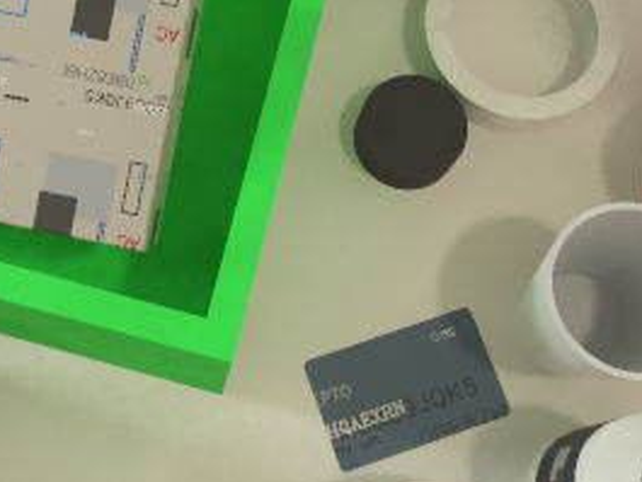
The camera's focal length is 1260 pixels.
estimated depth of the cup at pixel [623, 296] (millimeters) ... 627
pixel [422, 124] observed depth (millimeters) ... 626
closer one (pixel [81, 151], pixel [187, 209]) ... pixel [81, 151]
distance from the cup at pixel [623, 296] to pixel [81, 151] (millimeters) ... 281
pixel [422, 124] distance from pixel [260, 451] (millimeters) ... 175
